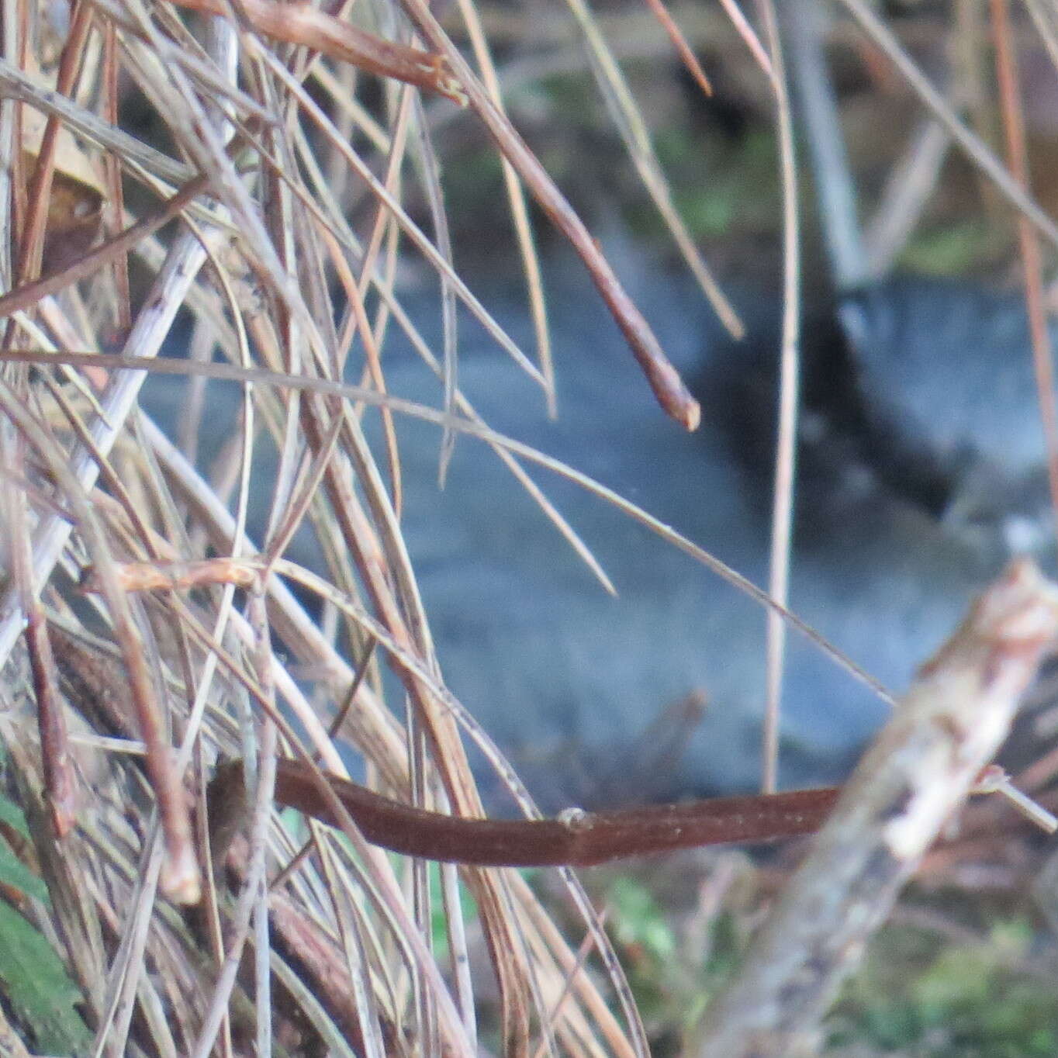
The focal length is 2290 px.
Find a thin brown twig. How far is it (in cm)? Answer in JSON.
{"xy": [890, 815], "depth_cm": 17.9}
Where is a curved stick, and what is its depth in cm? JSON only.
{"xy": [530, 838], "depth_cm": 20.7}
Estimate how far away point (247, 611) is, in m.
0.22
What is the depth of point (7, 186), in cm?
22.6
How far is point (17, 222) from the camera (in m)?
0.23
